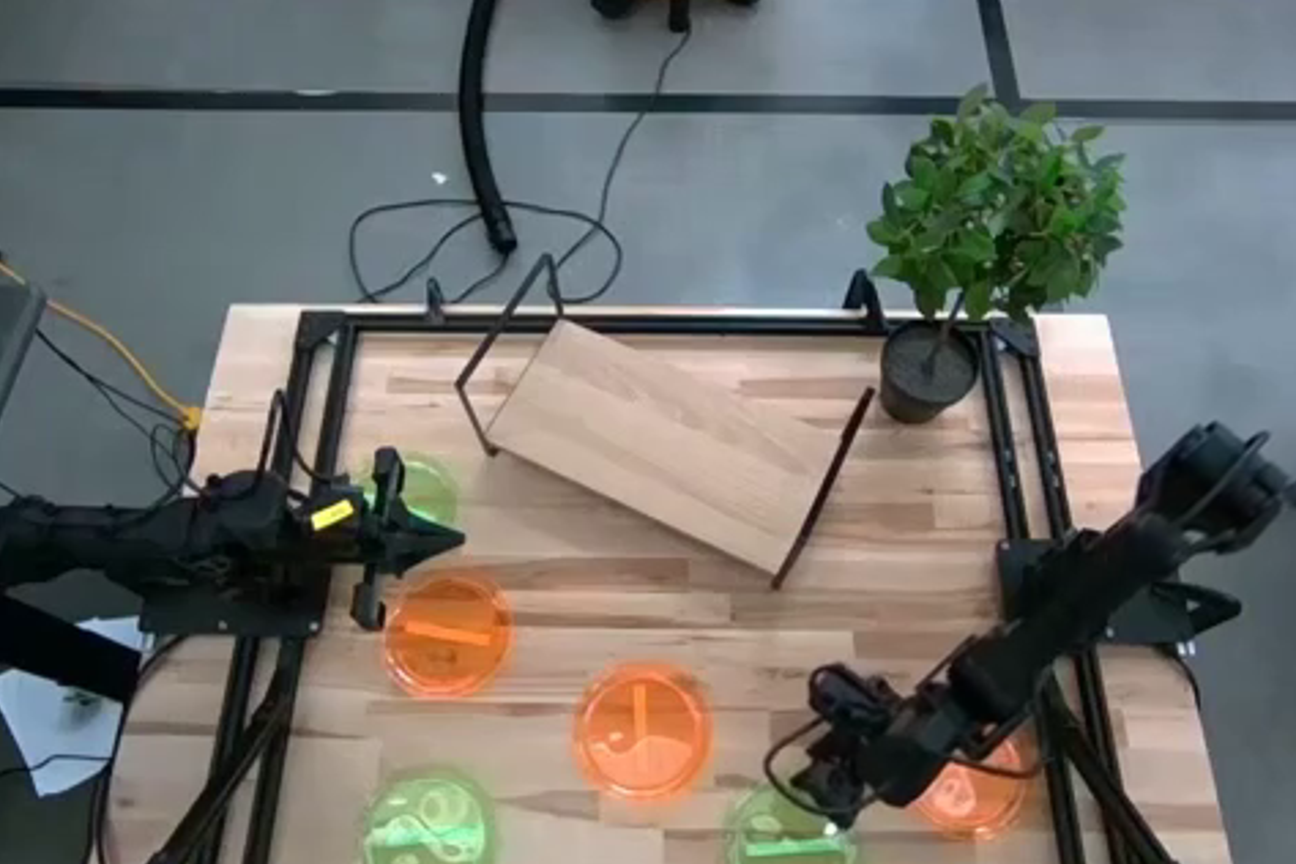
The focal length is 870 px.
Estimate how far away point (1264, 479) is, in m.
0.656
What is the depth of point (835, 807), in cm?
79.7
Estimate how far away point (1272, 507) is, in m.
0.660
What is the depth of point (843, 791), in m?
0.806
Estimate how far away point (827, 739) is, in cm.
92.5
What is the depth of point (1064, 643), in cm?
71.1
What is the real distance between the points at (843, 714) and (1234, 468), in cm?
38.3
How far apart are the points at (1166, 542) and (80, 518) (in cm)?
98.0
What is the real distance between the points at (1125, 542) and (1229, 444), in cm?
11.0
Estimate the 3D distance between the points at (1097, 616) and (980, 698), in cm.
12.4
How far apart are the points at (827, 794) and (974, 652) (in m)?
0.189
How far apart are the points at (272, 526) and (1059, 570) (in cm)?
77.9
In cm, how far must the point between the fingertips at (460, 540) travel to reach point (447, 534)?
1.5
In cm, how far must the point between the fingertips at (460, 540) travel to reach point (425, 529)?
3.7
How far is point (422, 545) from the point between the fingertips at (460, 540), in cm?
3.8
